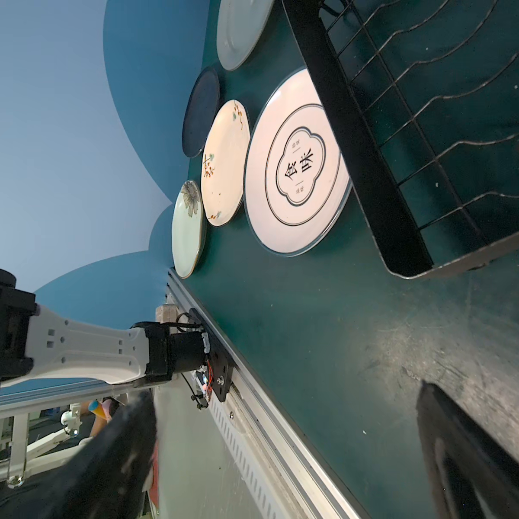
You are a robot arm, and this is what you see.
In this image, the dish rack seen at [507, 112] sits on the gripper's right.
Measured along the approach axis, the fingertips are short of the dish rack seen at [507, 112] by 13.3 centimetres.
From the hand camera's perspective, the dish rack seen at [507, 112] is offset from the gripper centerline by 7.0 centimetres up.
